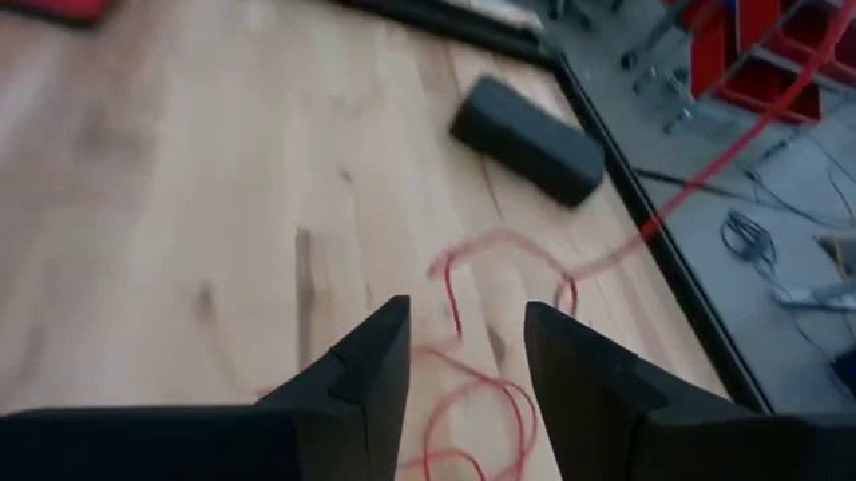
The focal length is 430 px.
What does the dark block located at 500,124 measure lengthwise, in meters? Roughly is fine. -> ~0.15 meters
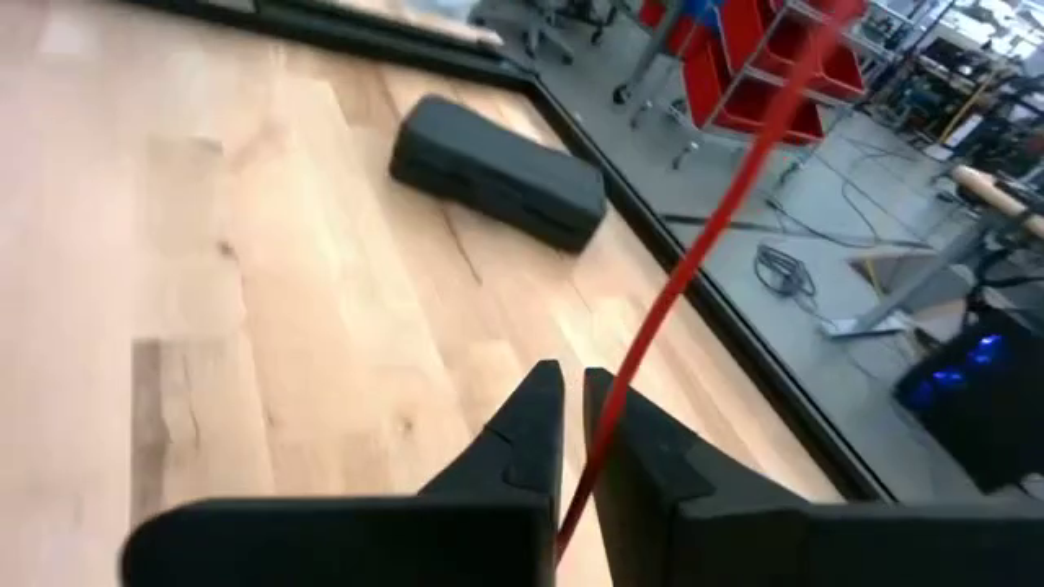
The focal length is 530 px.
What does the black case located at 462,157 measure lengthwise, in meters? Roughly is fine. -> ~0.15 meters
